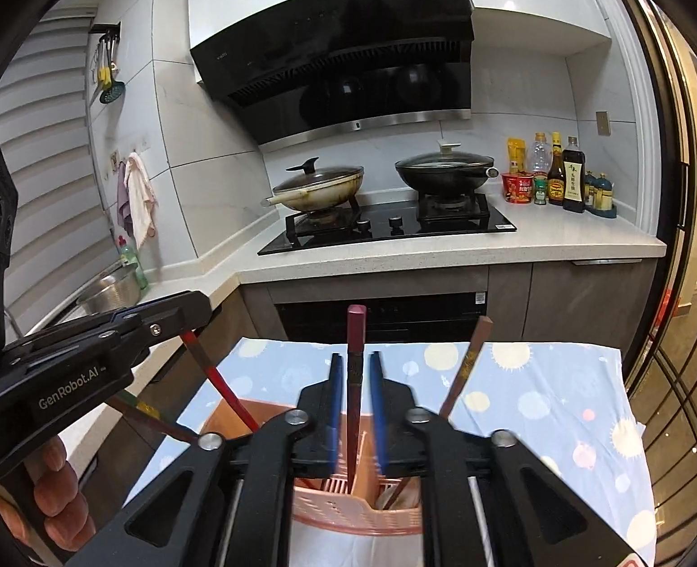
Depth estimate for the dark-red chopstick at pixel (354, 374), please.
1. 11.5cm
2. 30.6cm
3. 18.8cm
1.
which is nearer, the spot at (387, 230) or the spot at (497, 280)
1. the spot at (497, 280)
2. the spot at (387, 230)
1.
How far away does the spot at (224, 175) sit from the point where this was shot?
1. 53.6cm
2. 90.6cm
2.
